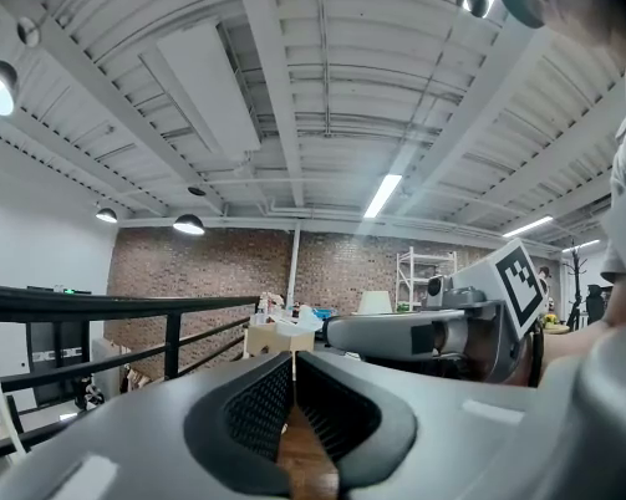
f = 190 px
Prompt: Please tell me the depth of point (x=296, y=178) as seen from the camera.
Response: 273.8cm

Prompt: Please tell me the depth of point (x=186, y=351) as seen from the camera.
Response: 337.9cm

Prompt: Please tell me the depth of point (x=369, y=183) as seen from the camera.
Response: 314.1cm

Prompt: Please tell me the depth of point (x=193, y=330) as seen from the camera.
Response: 350.8cm

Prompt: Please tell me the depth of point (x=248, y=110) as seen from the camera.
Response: 153.5cm

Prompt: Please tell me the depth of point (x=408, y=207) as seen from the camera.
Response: 318.3cm

